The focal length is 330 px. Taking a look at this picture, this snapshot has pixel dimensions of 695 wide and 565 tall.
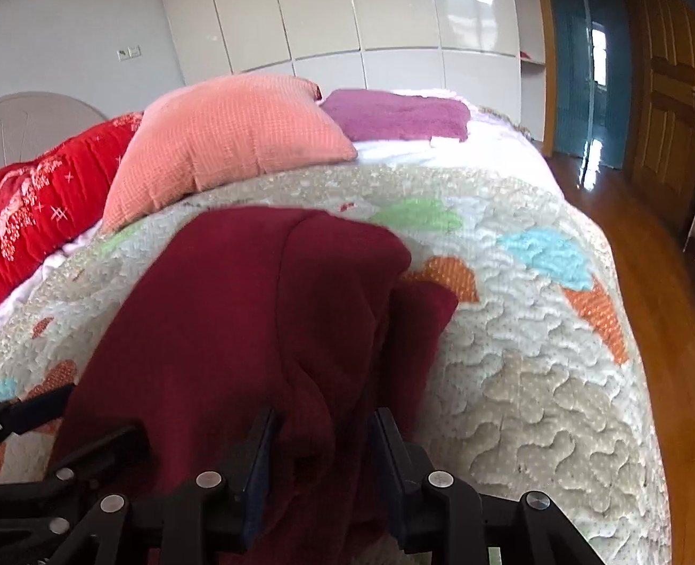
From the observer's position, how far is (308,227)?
194 millimetres

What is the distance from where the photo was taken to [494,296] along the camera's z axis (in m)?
0.220

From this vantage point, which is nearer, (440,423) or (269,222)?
(440,423)

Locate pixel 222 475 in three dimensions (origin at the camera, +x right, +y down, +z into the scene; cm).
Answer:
(-3.1, 4.8, 6.8)

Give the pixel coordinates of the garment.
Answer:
(238, 303)

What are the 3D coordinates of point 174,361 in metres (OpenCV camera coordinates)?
(-0.084, 0.036, 0.141)

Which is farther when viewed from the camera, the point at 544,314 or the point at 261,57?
the point at 261,57

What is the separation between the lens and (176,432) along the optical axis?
116 millimetres

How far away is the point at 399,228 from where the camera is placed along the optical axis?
0.987ft

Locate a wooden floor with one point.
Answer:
(664, 329)

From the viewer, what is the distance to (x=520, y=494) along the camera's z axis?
0.114 m

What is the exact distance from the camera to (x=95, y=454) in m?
0.090

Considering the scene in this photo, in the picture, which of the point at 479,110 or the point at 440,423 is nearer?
the point at 440,423

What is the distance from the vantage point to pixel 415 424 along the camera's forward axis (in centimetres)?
15.5

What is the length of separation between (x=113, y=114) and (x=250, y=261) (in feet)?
6.567

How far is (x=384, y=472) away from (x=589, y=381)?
0.156 m

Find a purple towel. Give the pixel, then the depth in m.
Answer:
(398, 114), 0.611 m

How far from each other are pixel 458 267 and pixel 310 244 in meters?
0.128

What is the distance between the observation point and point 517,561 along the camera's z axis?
46 millimetres

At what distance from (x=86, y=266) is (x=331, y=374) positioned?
18.52 inches
